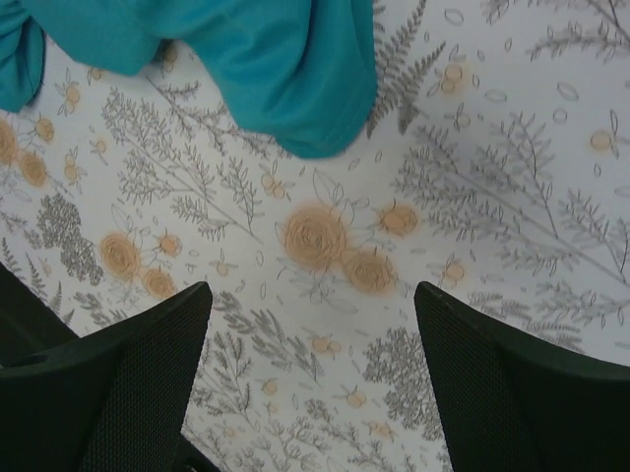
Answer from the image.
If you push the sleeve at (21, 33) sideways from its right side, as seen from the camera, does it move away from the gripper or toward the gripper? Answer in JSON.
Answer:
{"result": "away from the gripper"}
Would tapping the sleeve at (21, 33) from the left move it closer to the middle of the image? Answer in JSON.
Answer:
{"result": "yes"}
